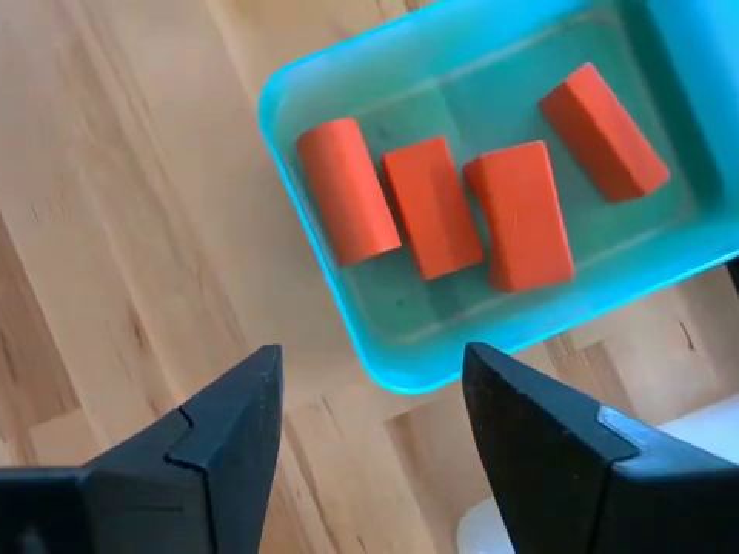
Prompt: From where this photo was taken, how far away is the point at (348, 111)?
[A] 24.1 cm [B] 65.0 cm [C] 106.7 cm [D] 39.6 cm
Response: [A]

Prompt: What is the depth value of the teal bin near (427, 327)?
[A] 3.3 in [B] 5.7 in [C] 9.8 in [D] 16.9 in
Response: [C]

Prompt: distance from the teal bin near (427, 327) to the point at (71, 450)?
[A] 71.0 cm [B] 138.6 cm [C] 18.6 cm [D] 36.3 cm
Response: [C]

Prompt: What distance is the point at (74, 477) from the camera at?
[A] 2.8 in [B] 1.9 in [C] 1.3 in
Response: [C]

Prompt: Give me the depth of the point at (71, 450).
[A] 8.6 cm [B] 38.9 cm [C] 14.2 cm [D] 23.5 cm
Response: [D]

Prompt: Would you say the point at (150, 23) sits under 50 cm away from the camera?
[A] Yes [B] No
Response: [A]

